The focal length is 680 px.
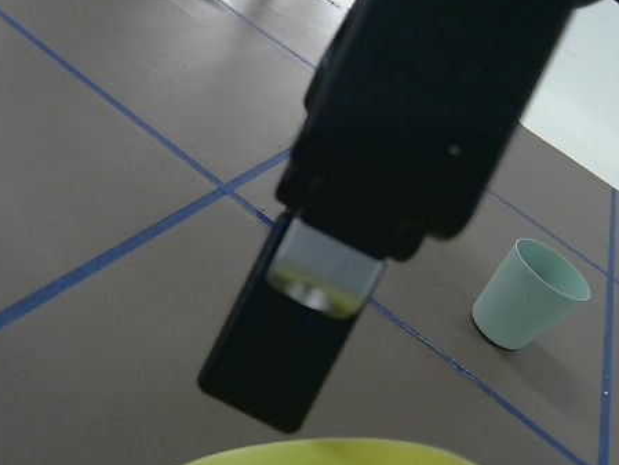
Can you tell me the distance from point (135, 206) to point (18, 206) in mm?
89

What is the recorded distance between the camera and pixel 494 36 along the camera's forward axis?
0.110m

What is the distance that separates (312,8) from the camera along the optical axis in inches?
43.79

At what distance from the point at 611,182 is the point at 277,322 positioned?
4.212ft

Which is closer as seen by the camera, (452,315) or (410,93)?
(410,93)

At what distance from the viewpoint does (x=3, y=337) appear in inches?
15.76

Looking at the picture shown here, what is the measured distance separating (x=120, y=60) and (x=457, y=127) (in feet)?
2.181

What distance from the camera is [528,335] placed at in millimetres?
593

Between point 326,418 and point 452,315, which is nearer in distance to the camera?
point 326,418

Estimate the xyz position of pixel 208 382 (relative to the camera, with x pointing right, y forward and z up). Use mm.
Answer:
(-20, 136, -30)

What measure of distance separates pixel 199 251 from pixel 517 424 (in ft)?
0.938

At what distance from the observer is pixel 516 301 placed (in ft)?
1.904

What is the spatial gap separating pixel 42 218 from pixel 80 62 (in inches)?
9.74

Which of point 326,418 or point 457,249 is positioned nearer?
point 326,418

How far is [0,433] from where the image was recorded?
0.355 meters

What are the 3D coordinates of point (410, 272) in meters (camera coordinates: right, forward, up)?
(0.095, 0.635, -0.038)

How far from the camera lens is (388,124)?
11.0 centimetres

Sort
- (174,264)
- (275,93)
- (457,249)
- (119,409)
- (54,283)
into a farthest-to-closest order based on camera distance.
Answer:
(275,93) → (457,249) → (174,264) → (54,283) → (119,409)

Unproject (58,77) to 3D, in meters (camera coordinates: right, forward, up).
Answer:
(-0.236, 0.638, 0.145)

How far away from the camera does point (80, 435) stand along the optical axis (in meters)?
0.373

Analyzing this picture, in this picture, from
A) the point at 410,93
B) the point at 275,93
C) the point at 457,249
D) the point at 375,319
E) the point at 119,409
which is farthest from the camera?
the point at 275,93

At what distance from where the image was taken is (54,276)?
1.484 feet

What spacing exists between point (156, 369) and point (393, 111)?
1.152 feet
